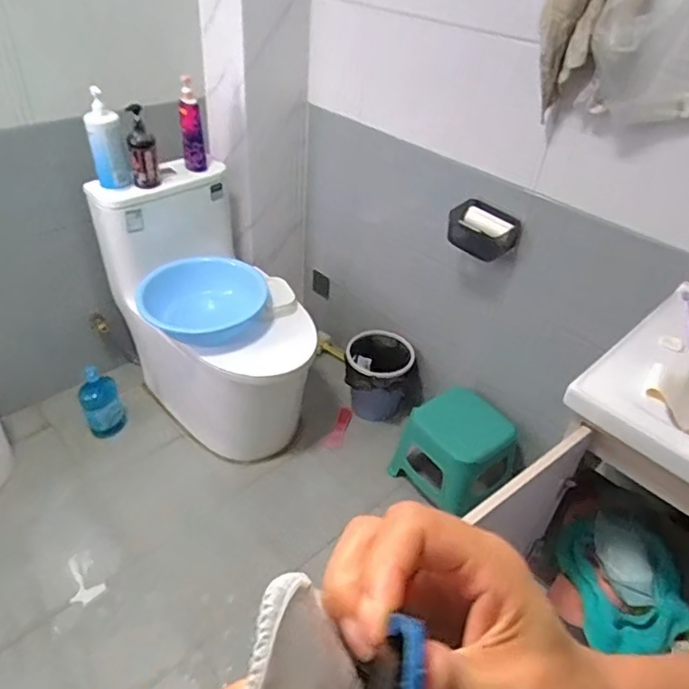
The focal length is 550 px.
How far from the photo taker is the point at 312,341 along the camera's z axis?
1428 millimetres

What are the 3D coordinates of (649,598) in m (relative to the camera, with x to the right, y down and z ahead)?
(0.549, 0.456, 0.988)

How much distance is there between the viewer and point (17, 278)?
1.446 meters

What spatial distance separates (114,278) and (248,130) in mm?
556

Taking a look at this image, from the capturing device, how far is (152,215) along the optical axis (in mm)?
1410

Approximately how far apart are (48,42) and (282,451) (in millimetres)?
1152

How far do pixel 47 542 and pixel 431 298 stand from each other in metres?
1.161

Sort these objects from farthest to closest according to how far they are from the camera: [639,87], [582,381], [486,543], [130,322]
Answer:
[130,322] > [639,87] > [582,381] > [486,543]

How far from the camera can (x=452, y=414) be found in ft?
4.732

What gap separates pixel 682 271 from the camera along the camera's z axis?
3.649 ft

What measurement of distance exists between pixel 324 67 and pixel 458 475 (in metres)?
1.112

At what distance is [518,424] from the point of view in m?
1.487

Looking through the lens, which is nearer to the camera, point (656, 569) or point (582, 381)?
point (582, 381)

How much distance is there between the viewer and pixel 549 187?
1278mm

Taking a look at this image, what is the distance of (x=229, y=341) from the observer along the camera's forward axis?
1.365 metres

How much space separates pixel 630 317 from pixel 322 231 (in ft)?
3.104

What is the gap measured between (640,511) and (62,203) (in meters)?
1.515

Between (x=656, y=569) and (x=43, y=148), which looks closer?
(x=656, y=569)

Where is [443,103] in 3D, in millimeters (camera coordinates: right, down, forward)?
(233, -566, 1291)

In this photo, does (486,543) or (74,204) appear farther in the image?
(74,204)

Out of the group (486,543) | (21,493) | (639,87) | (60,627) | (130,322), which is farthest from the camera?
(130,322)

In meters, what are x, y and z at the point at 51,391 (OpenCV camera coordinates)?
(-0.849, 0.135, 1.596)

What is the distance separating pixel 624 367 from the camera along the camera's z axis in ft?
2.831
